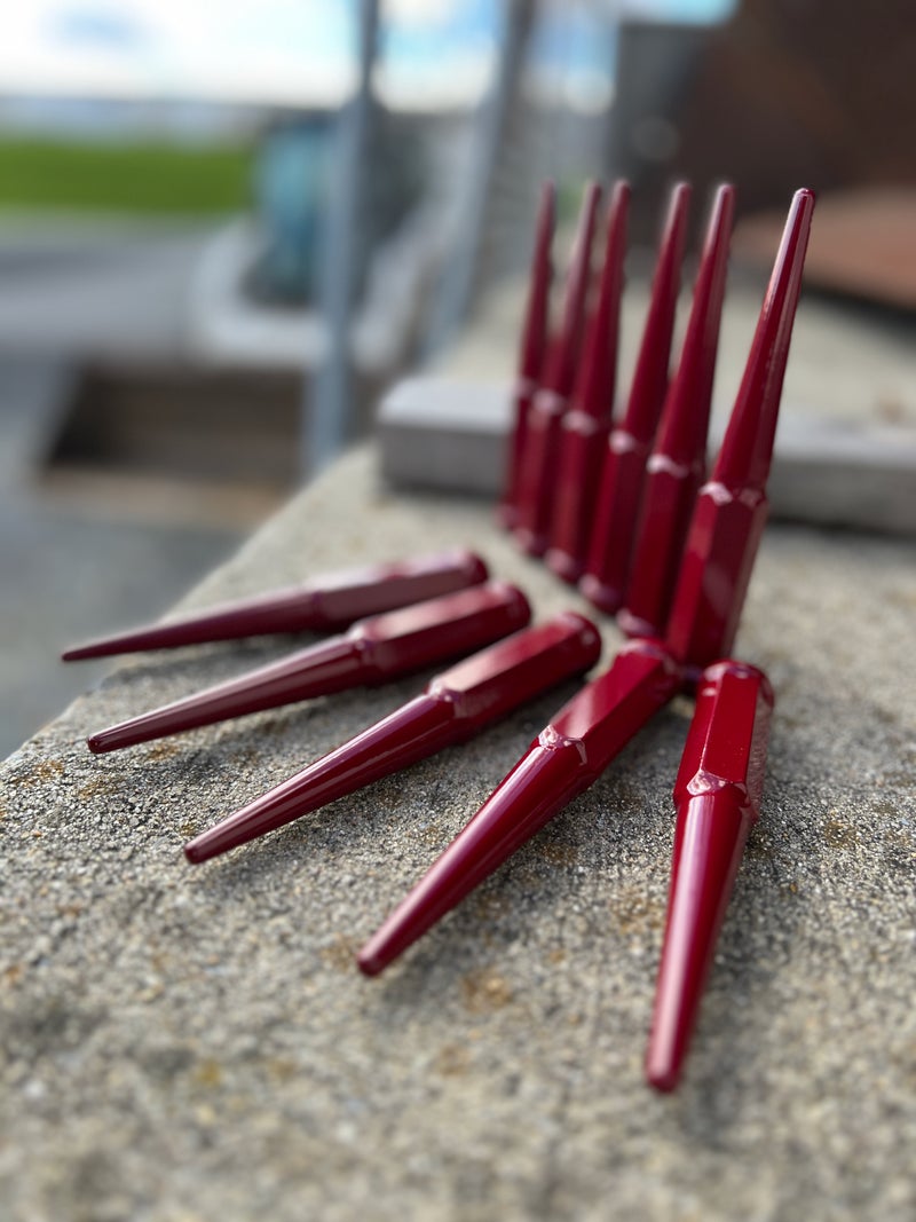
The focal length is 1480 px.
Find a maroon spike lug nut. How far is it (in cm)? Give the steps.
Location: (739, 473)
Edge pixels: (695, 668), (808, 190)
Apparent span = √((808 - 695)² + (668 - 190)²) = 491 px
Real span ≈ 11.1 cm
Depth = focal length · real span / apparent span = 1480 · 11.1 / 491 = 33.5 cm
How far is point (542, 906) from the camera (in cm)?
28.9
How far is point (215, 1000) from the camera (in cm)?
26.7
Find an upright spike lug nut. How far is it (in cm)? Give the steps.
Location: (679, 442)
Edge pixels: (639, 633), (731, 189)
Apparent span = √((731 - 639)² + (633 - 189)²) = 453 px
Real span ≈ 10.8 cm
Depth = focal length · real span / apparent span = 1480 · 10.8 / 453 = 35.3 cm
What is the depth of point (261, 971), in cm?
27.3
